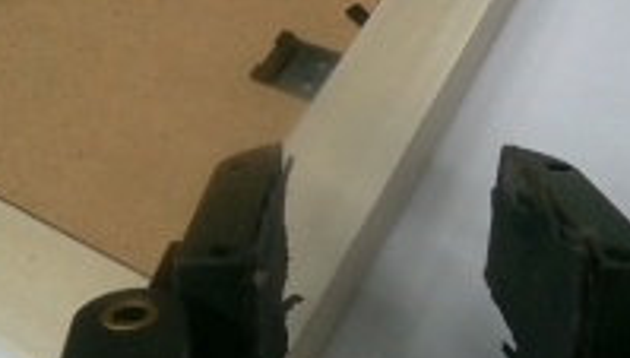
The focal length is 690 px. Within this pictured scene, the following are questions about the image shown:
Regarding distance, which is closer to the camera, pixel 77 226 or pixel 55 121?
pixel 77 226

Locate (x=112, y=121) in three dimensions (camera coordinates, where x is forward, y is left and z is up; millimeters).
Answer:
(154, 45, 13)

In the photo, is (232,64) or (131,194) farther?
(232,64)

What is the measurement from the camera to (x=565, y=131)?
15.2 centimetres

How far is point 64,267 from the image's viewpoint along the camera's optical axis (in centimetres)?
11.9

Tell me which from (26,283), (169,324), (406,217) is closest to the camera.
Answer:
(169,324)

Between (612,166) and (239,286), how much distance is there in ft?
0.342

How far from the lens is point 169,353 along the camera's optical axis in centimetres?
6.3

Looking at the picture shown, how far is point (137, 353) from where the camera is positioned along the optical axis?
0.063 meters

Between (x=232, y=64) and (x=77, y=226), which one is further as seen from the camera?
(x=232, y=64)

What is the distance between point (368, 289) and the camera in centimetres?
13.9

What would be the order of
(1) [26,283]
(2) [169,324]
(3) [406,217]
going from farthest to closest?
(3) [406,217]
(1) [26,283]
(2) [169,324]

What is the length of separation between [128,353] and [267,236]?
0.077 feet

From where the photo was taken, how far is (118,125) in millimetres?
154

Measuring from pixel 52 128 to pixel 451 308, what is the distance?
96 mm

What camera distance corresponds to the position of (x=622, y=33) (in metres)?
0.164

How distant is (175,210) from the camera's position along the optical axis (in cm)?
13.0

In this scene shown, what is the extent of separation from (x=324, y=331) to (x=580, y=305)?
0.066m

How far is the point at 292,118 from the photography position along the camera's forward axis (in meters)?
0.143

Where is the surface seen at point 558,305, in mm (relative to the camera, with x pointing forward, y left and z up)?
(77, -27, -14)

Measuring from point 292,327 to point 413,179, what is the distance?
54 millimetres

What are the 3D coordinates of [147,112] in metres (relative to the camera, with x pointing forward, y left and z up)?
(0.154, 0.037, 0.015)

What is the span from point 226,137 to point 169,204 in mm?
19
